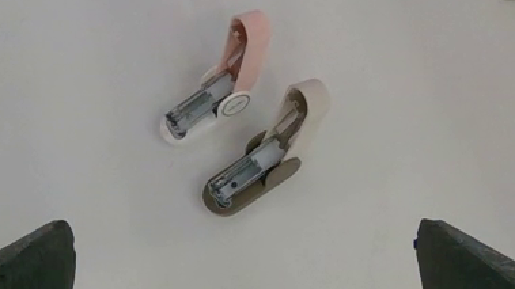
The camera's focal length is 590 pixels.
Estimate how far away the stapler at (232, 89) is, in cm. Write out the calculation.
Real size ≈ 3.5 cm
Edges: (208, 72), (249, 101)
Apparent size = √((249 - 208)² + (101 - 72)²) = 50 px
Distance = focal length · real size / apparent size = 590 · 3.5 / 50 = 41.3 cm
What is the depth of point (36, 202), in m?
0.413
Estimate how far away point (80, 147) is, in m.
0.420
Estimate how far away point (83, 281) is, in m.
0.388
